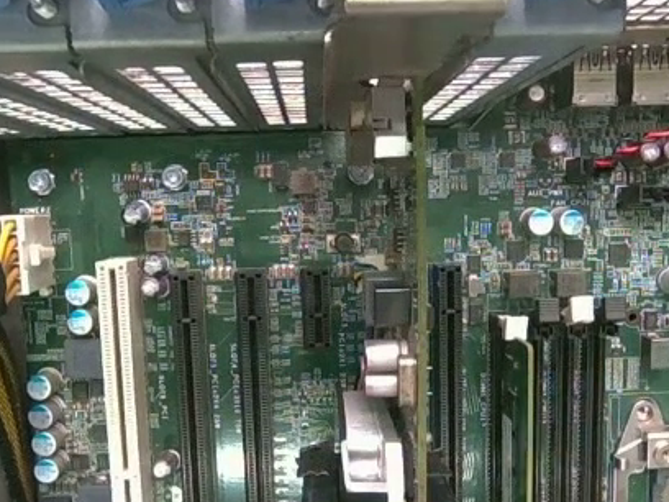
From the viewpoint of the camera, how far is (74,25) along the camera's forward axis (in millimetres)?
95

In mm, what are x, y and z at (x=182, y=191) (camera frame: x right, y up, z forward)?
(-48, 19, 204)

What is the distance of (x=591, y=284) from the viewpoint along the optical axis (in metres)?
0.21

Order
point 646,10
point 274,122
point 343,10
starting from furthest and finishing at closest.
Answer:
point 274,122
point 646,10
point 343,10

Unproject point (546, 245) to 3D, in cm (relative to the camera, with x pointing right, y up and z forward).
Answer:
(6.8, 0.2, 20.8)

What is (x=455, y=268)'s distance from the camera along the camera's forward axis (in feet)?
0.66

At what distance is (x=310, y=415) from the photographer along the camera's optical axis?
0.21 meters

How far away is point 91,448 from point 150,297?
0.177 ft

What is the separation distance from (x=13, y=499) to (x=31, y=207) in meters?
0.10

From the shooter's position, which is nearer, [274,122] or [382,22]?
[382,22]

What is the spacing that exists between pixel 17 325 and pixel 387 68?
150 mm

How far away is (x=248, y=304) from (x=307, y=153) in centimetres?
5.1

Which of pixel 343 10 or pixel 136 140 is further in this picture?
pixel 136 140

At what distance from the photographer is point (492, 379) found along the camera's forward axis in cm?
20.7

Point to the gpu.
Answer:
(382,438)

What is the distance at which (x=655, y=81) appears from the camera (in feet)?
0.62

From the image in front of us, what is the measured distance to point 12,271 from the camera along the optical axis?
17.7 centimetres

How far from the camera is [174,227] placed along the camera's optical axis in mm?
204
